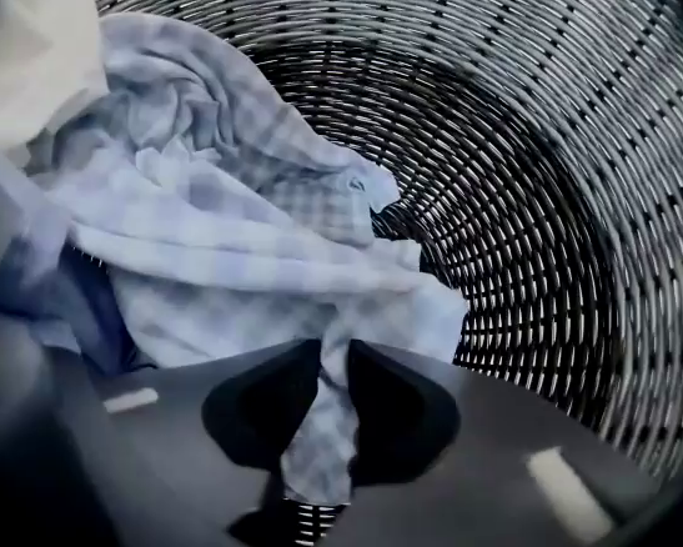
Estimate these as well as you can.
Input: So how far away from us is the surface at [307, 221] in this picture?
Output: 16.8 centimetres
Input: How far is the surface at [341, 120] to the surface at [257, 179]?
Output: 9.6 centimetres
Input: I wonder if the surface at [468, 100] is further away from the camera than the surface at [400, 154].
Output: No
